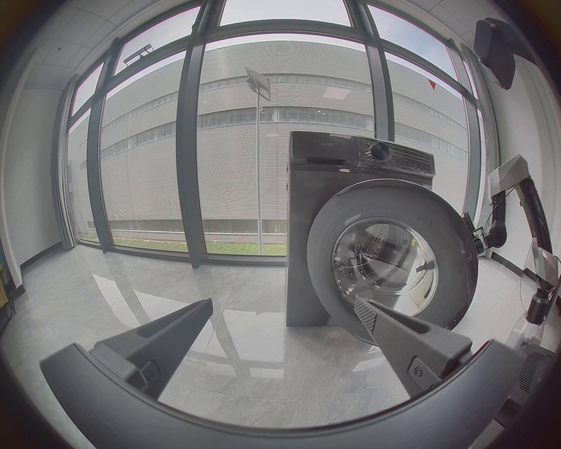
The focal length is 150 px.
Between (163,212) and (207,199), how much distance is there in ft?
1.607

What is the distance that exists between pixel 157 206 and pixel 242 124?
103.5cm

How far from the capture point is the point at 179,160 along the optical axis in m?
0.902

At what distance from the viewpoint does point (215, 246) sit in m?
1.259

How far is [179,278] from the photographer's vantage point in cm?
100.2

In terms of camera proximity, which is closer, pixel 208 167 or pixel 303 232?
pixel 303 232

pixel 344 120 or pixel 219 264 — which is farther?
pixel 219 264

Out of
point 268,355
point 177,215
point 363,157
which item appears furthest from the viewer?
point 177,215

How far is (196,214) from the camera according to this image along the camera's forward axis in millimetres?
1112

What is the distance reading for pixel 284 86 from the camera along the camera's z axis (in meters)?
0.872

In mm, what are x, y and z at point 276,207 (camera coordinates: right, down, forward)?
(-26, -132, 1146)

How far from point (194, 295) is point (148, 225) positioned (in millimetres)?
943

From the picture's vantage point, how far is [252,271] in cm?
114.4

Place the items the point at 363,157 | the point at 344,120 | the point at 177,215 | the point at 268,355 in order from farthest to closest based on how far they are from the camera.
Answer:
the point at 177,215
the point at 344,120
the point at 268,355
the point at 363,157

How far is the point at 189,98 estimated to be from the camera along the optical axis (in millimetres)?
809

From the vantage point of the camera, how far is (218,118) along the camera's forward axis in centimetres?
95.6

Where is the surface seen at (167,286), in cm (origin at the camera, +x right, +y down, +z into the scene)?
(-80.0, 44.6, 88.5)

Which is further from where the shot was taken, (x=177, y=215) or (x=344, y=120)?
(x=177, y=215)

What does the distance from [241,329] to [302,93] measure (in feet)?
5.040

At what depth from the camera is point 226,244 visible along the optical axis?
1250 millimetres

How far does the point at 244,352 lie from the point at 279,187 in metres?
1.019

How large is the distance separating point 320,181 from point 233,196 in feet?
2.756

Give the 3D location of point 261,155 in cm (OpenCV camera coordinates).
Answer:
(-13.0, -49.9, 103.9)
